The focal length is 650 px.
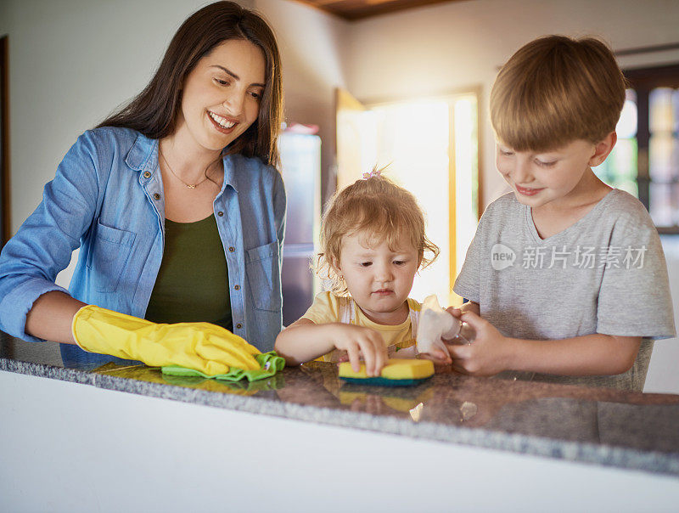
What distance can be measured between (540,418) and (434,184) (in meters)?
4.58

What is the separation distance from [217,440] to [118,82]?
3.40 meters

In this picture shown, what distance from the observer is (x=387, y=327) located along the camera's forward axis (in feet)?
4.39

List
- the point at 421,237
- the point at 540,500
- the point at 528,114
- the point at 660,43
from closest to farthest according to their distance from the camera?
1. the point at 540,500
2. the point at 528,114
3. the point at 421,237
4. the point at 660,43

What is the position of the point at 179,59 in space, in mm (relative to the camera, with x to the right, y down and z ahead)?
(-347, -428, 1401)

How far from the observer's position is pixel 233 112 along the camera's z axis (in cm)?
136

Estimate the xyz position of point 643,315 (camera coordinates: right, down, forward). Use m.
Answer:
(0.46, 0.09, 0.97)

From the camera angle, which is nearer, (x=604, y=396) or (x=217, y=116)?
(x=604, y=396)

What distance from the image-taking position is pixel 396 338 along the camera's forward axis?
1347 mm

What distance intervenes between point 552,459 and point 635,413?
14 centimetres

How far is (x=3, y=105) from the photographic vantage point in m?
4.25

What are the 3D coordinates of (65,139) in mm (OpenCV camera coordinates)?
(-1669, -712, 3938)

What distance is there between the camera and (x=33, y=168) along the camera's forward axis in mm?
4082

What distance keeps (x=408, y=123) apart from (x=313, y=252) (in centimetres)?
143

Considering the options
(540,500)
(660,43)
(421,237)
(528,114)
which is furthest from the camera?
(660,43)

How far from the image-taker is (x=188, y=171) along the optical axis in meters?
1.52

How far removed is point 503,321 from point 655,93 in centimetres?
365

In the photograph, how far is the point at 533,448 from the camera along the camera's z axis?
586 millimetres

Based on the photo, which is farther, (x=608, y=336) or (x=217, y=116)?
(x=217, y=116)

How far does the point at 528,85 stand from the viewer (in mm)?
1012

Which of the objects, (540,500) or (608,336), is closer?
(540,500)

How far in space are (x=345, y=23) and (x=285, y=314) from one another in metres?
2.54

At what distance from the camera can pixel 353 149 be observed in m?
5.05
